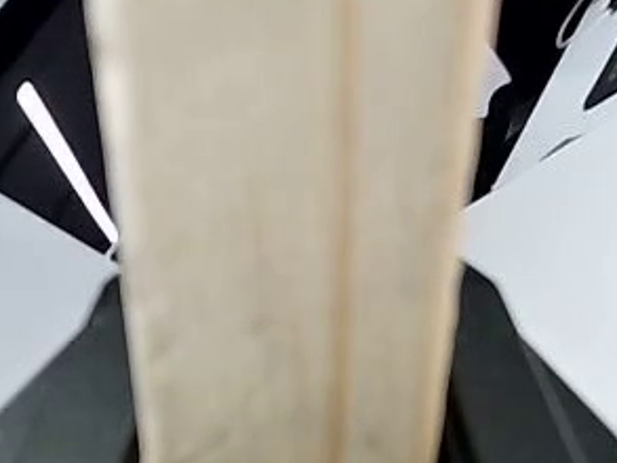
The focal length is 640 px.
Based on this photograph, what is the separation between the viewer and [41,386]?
65 mm

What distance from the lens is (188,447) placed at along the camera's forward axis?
59 millimetres

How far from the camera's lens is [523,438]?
0.200ft

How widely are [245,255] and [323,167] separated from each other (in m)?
0.010

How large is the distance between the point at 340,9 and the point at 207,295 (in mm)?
26

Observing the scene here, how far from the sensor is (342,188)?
0.054 meters

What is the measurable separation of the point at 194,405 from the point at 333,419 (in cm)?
1.3

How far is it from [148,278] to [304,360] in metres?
0.016

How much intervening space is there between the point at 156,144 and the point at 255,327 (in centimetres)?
1.8

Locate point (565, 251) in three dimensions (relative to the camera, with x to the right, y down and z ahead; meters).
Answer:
(0.191, 0.015, 0.486)

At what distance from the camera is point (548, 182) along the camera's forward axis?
60.6 cm

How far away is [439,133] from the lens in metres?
0.054

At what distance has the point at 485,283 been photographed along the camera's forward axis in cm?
8.1

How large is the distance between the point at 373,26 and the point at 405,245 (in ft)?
0.061

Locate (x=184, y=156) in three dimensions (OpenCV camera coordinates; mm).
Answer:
(-10, -6, 52)

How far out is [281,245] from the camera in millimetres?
55

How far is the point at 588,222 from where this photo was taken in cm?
48.1

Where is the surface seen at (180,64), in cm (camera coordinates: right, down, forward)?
(-1.0, -1.3, 5.0)
